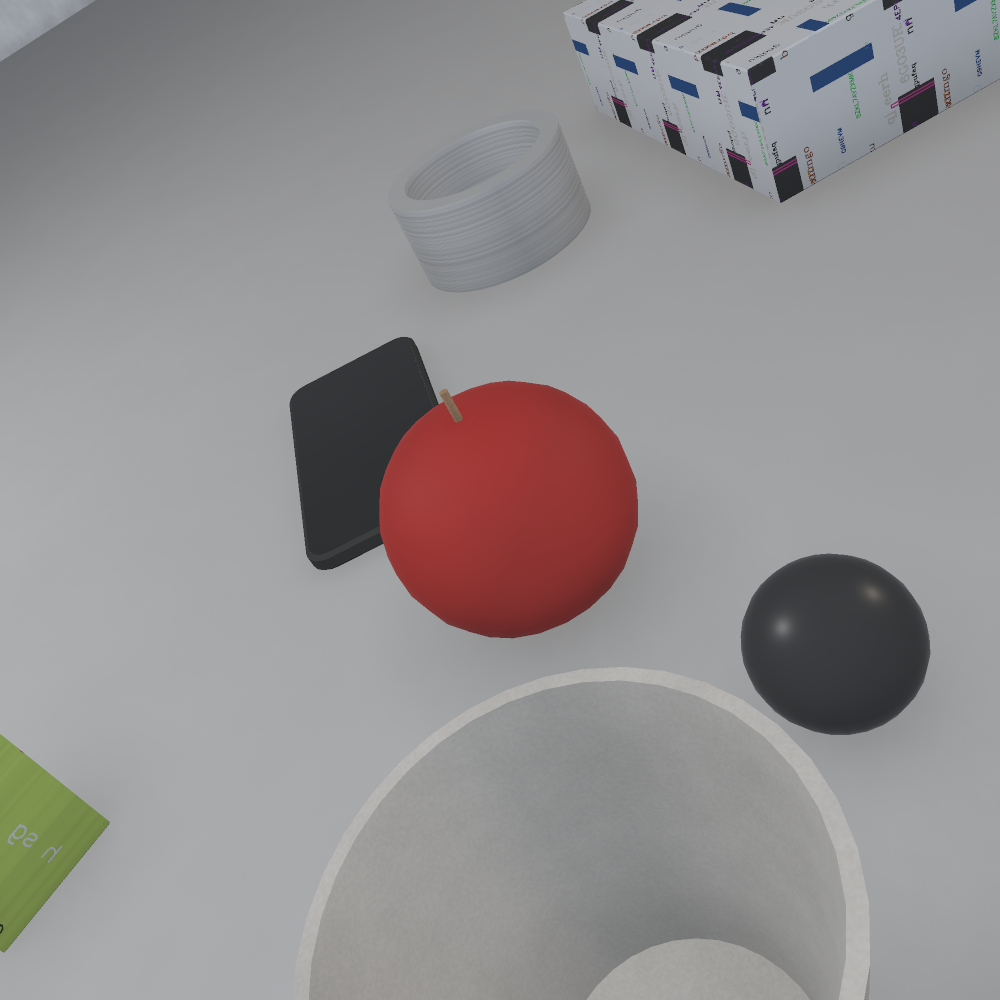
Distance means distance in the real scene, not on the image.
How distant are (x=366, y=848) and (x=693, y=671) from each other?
4.89 inches

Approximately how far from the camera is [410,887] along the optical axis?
182 mm

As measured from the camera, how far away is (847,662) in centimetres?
21.2

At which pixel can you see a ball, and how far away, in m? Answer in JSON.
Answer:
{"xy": [835, 644], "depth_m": 0.213}

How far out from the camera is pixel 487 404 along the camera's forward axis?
27.7cm

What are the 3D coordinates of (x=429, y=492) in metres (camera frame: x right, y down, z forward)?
(-0.019, -0.002, 0.266)

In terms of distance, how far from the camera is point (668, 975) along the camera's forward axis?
211 mm

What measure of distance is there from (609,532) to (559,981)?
0.375 feet

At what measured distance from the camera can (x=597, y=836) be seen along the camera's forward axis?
20.0cm

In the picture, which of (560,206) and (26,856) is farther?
(560,206)

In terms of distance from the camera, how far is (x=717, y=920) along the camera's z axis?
0.207 metres

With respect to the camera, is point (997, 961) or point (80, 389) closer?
point (997, 961)

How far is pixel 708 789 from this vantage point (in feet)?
0.594

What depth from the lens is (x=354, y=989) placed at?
0.165 metres

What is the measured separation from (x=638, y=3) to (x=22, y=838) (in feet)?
1.606

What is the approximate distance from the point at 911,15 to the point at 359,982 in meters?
0.423

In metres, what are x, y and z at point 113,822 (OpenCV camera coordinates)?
(-0.128, 0.106, 0.322)

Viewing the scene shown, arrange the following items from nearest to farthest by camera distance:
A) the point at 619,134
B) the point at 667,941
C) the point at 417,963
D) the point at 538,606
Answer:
the point at 417,963 < the point at 667,941 < the point at 538,606 < the point at 619,134
